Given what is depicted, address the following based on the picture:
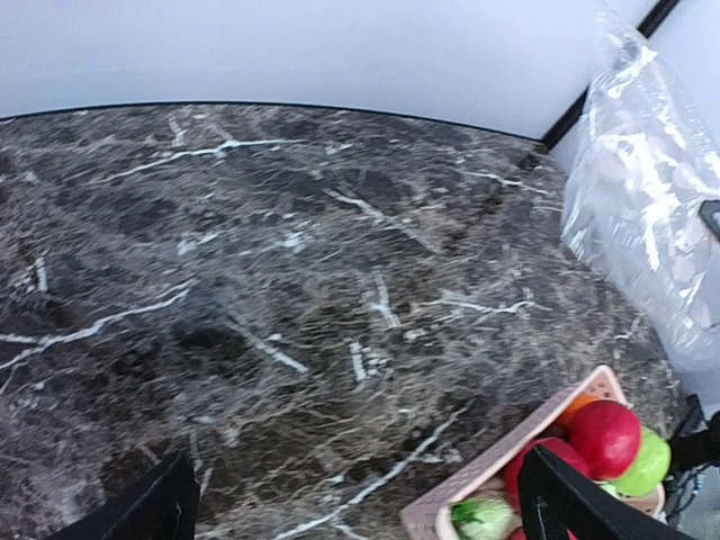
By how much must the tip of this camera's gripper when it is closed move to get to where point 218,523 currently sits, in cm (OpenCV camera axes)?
(-10.4, 14.1, 15.1)

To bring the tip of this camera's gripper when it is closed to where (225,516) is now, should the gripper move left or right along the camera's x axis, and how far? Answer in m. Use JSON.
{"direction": "left", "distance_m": 0.100}

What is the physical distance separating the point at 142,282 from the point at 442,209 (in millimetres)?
397

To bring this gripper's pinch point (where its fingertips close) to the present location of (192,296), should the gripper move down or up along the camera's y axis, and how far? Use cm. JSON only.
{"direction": "up", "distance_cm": 3.1}

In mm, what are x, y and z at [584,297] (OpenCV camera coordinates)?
(392, 43, 565)

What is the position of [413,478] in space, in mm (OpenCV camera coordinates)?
(58, 191, 319)

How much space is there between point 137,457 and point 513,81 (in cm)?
83.8

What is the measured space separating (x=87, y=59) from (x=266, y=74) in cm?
25.6

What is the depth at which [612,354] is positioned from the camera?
521mm

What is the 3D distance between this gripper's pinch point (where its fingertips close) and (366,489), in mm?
248

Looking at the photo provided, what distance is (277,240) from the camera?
1.323 feet

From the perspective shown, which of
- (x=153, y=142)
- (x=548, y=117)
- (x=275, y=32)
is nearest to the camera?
(x=153, y=142)

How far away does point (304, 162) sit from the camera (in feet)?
1.576

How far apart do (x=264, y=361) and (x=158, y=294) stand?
0.117 meters

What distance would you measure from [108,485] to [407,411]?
10.84 inches

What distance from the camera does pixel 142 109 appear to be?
0.431 meters

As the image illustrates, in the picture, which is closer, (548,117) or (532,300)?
(532,300)

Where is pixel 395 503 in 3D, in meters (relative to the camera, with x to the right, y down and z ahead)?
(0.040, 0.206, 0.300)

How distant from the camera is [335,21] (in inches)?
18.13

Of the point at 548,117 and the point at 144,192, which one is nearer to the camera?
the point at 144,192

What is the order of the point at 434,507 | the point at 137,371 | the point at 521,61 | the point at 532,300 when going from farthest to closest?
1. the point at 521,61
2. the point at 532,300
3. the point at 137,371
4. the point at 434,507

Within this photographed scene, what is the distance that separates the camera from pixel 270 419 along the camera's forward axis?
12.02 inches

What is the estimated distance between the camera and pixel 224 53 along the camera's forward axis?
1.463ft

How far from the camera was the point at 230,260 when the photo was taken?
1.214ft

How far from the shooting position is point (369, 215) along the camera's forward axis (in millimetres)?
471

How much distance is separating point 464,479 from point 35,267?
0.430 meters

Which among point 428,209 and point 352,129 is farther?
point 352,129
